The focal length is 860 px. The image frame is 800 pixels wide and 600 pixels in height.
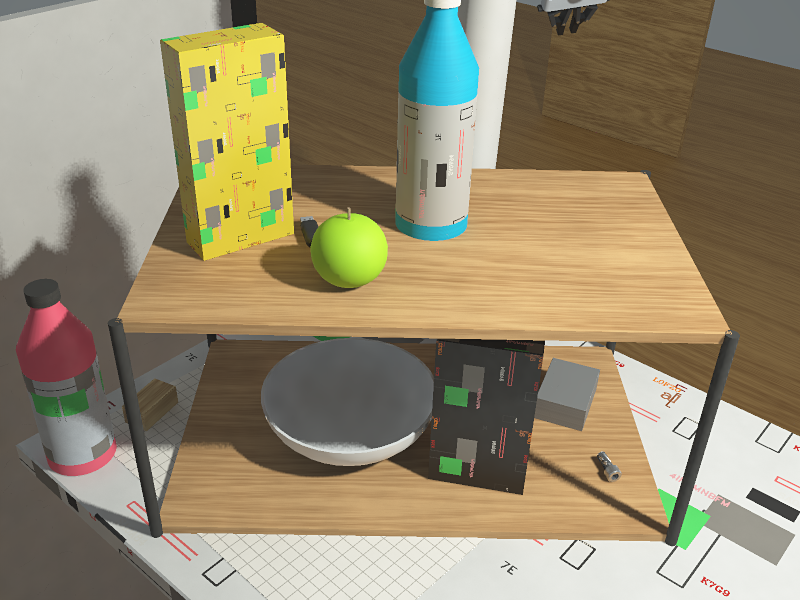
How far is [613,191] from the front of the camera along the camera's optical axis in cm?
88.7

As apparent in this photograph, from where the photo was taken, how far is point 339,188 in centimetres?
87.8

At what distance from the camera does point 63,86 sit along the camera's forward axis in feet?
3.73

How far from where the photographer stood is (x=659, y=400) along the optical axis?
3.256 feet

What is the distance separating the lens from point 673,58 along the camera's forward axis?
3555 mm

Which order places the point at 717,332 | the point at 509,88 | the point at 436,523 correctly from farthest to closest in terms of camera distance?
the point at 509,88, the point at 436,523, the point at 717,332

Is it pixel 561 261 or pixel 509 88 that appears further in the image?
pixel 509 88

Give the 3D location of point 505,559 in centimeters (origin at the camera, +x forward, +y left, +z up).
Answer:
(80.0, -9.8, -24.0)

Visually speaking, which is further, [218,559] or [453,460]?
[453,460]

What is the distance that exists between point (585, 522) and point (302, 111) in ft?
11.43

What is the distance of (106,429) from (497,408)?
0.40 metres

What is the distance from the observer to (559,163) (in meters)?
3.66

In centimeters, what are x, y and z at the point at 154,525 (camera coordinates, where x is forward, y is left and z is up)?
(80.1, 22.8, -20.9)

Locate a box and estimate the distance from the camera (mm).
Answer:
[484, 411], 804 mm

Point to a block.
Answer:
(154, 402)

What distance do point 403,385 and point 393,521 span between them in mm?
176

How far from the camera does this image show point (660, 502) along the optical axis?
85.0 centimetres

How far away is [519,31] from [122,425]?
15.454ft

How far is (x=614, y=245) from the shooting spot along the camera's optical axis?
796mm
